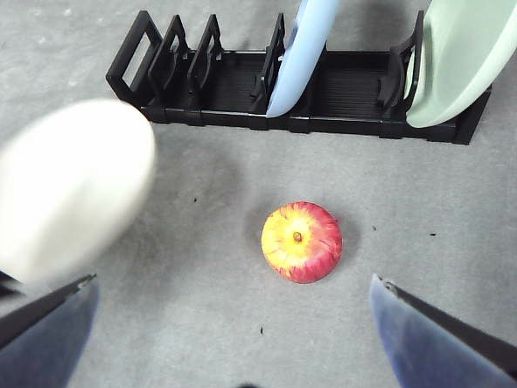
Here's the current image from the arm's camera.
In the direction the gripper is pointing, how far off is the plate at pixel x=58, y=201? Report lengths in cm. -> approx. 21.4 cm
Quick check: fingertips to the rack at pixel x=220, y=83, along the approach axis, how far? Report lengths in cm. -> approx. 42.8 cm
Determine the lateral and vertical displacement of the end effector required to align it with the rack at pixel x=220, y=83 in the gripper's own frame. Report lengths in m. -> 0.029 m left, 0.038 m up
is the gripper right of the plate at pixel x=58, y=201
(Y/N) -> Y
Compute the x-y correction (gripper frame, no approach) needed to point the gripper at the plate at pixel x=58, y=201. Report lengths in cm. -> 16.4 cm left, 4.8 cm down
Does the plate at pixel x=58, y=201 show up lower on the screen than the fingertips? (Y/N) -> N
